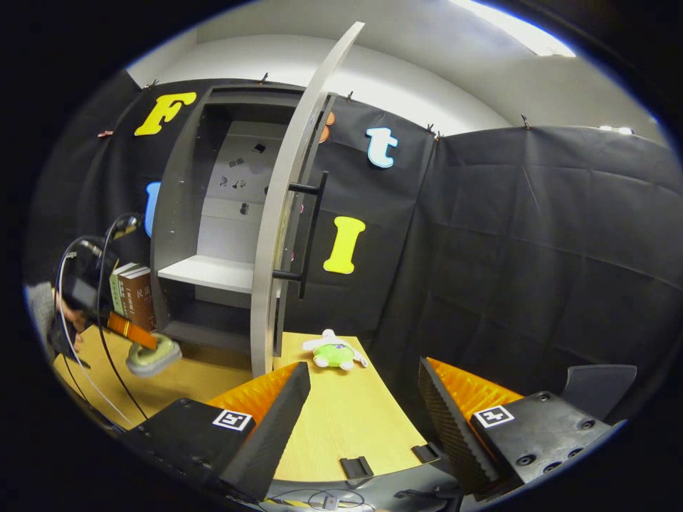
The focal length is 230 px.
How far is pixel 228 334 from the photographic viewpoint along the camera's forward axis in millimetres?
601

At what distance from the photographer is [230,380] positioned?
51.8cm

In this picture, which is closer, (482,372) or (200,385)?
(200,385)

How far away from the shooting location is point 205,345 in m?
0.515

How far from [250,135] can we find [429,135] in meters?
0.993

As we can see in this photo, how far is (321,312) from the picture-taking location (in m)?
1.110

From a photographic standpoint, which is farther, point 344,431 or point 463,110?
point 463,110

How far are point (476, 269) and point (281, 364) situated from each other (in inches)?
33.27

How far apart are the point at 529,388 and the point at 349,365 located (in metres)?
0.691

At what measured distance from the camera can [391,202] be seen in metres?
1.108

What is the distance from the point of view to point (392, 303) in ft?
3.900

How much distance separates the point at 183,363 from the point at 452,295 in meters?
1.075

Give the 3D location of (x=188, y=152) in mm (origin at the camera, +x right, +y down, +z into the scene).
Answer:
(-422, -319, 453)

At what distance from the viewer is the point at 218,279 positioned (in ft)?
1.656

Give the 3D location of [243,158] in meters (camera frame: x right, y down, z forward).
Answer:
(-0.362, -0.402, 0.703)

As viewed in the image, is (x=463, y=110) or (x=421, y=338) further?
(x=463, y=110)

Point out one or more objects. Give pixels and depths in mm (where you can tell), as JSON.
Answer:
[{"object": "bench", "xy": [331, 434]}, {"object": "cabinet", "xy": [189, 213], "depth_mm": 582}]

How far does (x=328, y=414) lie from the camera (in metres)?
0.474
